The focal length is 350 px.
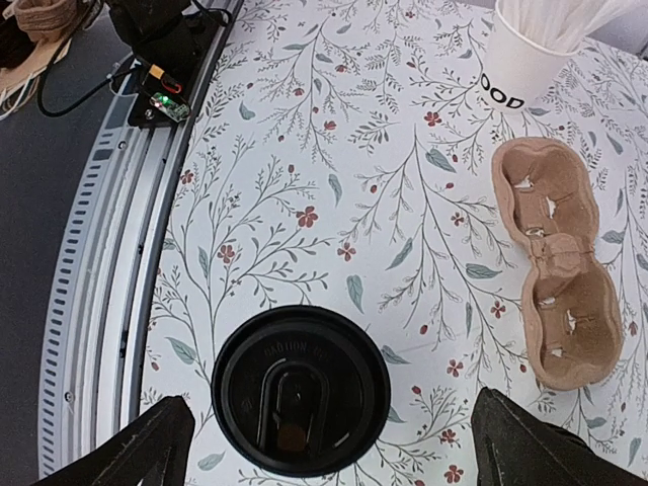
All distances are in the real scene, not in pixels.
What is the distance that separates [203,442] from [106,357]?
4.79 inches

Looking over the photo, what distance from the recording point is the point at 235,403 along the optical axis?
0.146 m

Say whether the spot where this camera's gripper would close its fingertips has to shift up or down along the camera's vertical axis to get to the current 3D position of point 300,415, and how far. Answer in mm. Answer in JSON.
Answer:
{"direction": "down", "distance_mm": 25}

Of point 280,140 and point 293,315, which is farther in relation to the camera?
point 280,140

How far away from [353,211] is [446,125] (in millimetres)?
135

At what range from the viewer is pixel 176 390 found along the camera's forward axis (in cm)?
25.9

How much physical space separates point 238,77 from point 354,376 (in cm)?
34.2

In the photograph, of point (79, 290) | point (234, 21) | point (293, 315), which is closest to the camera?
point (293, 315)

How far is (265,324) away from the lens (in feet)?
0.513

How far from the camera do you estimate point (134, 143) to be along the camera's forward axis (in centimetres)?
33.6

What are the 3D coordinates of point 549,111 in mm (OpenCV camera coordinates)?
(260, -150, 324)

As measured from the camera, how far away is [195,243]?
0.297 metres

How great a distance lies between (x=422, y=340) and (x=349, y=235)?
0.107 meters

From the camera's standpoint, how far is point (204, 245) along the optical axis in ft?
0.972

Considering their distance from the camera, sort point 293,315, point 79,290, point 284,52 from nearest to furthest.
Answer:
point 293,315 → point 79,290 → point 284,52

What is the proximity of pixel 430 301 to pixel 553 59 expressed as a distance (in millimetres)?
239

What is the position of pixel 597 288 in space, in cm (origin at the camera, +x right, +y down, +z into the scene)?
(23.3, 4.0, 23.0)

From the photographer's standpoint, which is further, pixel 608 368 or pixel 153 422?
pixel 608 368

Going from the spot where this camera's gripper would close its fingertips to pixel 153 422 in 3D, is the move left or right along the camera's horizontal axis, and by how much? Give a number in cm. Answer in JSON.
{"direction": "left", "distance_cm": 4.8}

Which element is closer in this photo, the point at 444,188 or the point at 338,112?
the point at 444,188

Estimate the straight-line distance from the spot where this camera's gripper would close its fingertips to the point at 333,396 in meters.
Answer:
0.054

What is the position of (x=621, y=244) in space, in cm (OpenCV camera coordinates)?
(31.4, 0.4, 27.3)

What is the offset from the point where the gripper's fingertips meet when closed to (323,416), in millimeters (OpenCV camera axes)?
(-2, 26, 47)

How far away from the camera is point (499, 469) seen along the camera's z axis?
0.076 meters

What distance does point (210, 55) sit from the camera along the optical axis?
0.364 metres

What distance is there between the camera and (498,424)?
79mm

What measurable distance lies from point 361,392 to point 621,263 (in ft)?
1.050
